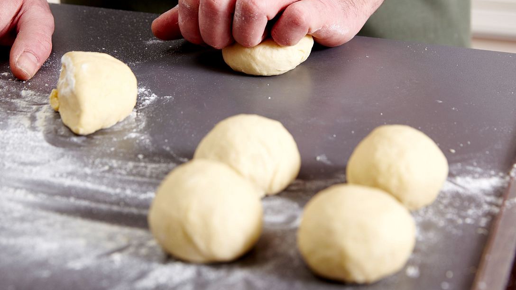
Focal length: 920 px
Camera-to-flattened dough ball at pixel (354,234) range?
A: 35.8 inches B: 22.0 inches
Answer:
B
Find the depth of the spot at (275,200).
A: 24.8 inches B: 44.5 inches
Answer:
A
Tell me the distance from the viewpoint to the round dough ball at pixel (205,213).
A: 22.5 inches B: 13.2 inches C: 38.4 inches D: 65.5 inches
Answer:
A
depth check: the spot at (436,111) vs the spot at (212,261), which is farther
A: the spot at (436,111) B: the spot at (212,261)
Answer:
A
